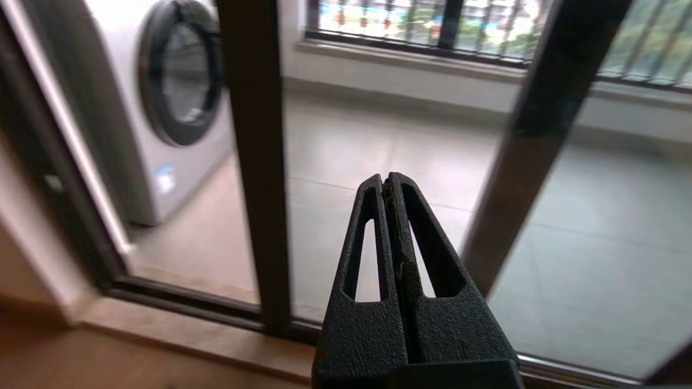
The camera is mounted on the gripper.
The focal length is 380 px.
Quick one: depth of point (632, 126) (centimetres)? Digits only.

194.5

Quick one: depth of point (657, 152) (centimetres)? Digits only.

194.0

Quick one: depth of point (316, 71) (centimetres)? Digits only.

218.1

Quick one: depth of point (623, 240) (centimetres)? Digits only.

144.3

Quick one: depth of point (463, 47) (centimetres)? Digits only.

203.2

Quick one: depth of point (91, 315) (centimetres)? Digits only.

104.8

